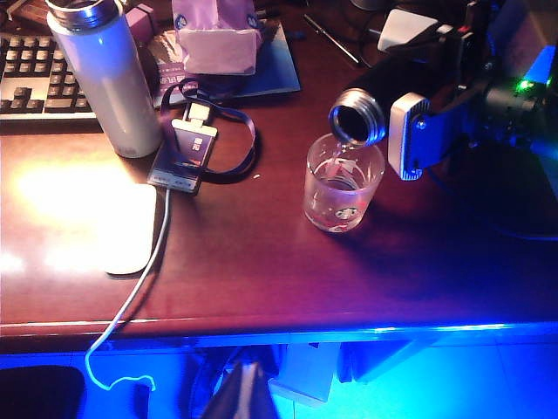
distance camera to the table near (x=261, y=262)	44 cm
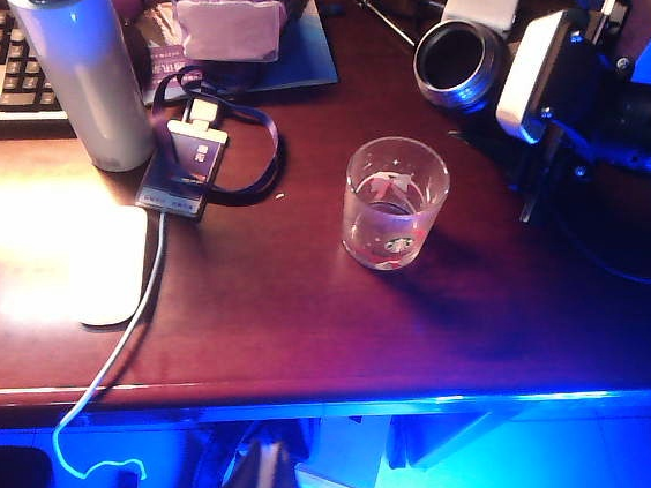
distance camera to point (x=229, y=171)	51 cm
